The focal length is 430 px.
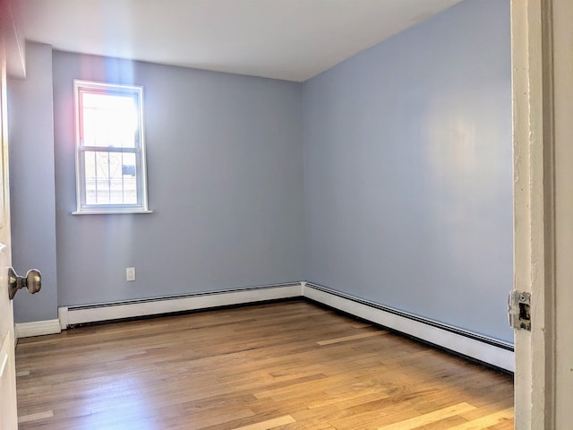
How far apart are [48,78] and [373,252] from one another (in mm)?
2953

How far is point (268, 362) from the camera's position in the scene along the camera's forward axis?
272 cm

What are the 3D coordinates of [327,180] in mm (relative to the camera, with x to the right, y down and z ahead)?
(400, -338, 4184)

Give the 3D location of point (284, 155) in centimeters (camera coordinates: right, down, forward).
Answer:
(-2, -62, 447)

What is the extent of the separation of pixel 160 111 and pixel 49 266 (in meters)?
1.62

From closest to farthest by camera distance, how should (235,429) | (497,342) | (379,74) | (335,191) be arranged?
1. (235,429)
2. (497,342)
3. (379,74)
4. (335,191)

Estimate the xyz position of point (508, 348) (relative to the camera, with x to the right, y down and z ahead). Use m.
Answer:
(1.27, 0.76, 2.44)

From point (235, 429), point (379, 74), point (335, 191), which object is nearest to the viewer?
point (235, 429)

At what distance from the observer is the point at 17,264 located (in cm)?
326

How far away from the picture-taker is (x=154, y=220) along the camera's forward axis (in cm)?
389

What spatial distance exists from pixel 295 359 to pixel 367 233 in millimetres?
1327

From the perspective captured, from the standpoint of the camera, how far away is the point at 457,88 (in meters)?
2.76

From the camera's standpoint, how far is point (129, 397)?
7.32 ft

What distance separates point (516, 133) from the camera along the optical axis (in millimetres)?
584

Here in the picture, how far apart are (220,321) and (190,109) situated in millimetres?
1970

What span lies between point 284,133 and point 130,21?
6.27 feet

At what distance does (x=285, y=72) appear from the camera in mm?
4180

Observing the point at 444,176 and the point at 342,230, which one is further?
the point at 342,230

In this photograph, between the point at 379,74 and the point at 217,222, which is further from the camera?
the point at 217,222

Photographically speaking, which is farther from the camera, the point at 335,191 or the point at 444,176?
the point at 335,191

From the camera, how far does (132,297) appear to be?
150 inches

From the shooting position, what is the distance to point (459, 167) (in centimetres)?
277

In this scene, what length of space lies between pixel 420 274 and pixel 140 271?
2.41 meters
